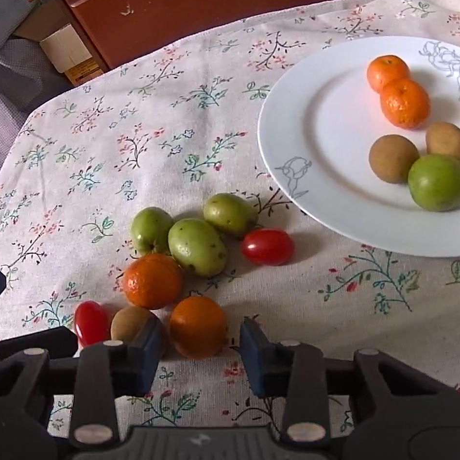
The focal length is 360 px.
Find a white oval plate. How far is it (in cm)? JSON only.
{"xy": [306, 110], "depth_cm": 23.1}
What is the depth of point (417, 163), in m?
0.15
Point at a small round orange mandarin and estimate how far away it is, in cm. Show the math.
Location: (198, 326)
Endpoints: (196, 296), (196, 359)
Apparent size = 359 - 296 = 63 px
Actual size ≈ 2.7 cm
Depth = focal length * actual size / apparent size = 360 * 2.7 / 63 = 15.4 cm
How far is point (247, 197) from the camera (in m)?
0.22
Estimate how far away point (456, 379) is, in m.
0.12
